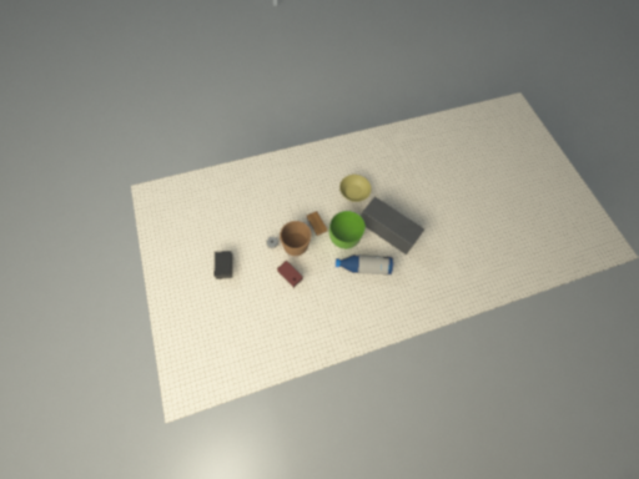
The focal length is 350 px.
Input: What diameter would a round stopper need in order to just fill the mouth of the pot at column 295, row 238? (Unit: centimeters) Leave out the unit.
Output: 9.3
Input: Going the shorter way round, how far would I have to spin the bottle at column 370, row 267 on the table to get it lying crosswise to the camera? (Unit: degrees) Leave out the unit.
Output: 2
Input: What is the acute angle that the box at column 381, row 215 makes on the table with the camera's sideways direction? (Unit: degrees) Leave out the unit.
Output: 37
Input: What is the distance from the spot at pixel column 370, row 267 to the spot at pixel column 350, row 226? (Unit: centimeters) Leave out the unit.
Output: 18.4
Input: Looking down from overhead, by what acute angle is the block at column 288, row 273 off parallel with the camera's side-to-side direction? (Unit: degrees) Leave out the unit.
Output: 45
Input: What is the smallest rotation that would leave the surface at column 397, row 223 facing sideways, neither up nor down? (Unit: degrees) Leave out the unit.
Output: 90
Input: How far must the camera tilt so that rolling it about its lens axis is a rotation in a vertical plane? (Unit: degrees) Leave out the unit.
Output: 67
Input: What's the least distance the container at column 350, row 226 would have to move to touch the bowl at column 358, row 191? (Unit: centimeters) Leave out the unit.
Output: 5.5
